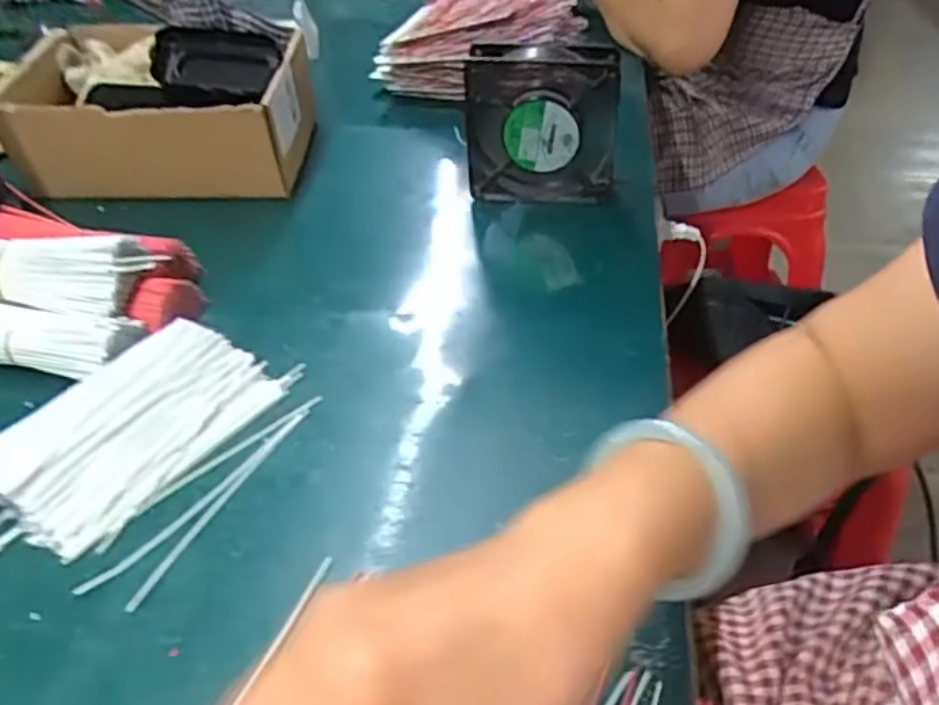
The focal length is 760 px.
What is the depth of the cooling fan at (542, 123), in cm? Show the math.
Opposite edges: (542, 44), (542, 202)
Actual span ≈ 12.8 cm
Span in pixels = 202 − 44 = 158 px
Distance from the camera = focal length × actual span ÷ span in pixels = 760 × 12.8 ÷ 158 = 61.6 cm
